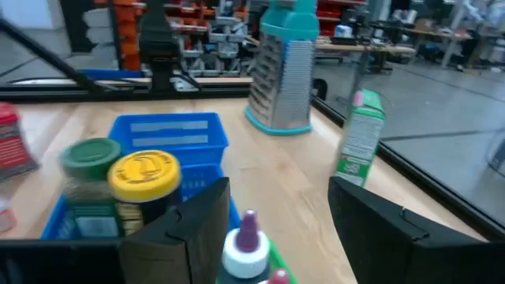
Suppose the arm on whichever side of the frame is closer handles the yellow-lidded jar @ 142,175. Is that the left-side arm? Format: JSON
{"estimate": "yes"}

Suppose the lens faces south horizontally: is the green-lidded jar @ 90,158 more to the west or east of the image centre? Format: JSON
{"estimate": "east"}

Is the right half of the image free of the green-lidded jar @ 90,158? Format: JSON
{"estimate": "yes"}

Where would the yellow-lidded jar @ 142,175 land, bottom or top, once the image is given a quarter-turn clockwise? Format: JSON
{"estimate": "top"}

